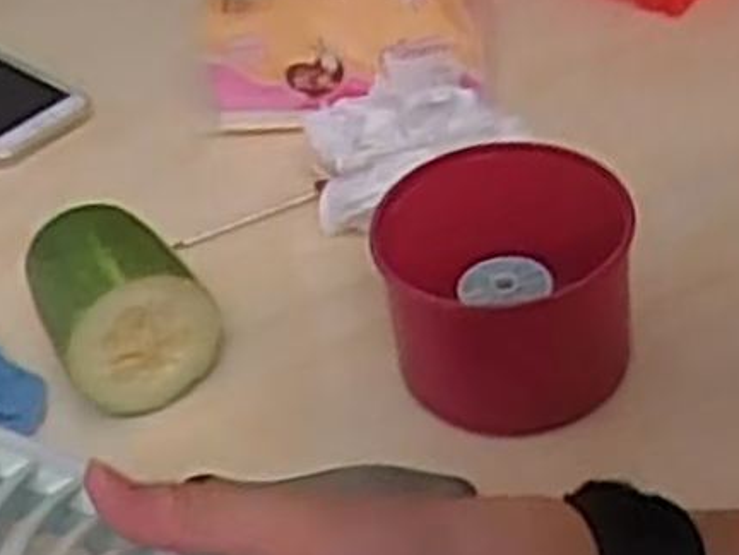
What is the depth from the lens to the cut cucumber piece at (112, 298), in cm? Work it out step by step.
Edges: (65, 209), (174, 403)
Actual size parallel to the image plane ≈ 9.6 cm
Apparent size = √((174 - 65)² + (403 - 209)²) = 223 px
Focal length ≈ 1350 px
Distance = focal length · actual size / apparent size = 1350 · 9.6 / 223 = 58.1 cm
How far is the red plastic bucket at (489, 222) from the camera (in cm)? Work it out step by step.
Edges: (501, 141), (501, 437)
Actual size parallel to the image plane ≈ 12.1 cm
Apparent size = 437 - 141 = 296 px
Distance = focal length · actual size / apparent size = 1350 · 12.1 / 296 = 55.2 cm
